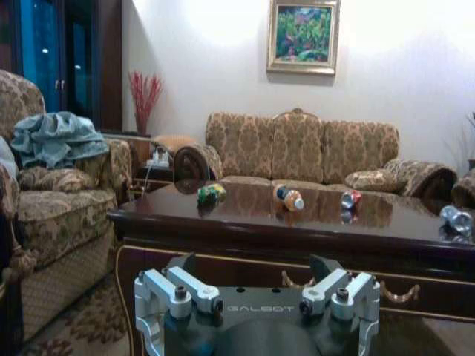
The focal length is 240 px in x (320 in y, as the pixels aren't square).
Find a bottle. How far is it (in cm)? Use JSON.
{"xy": [291, 196], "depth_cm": 96.4}
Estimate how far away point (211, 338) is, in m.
0.106
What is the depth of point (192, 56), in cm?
289.6
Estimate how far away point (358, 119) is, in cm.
278.6
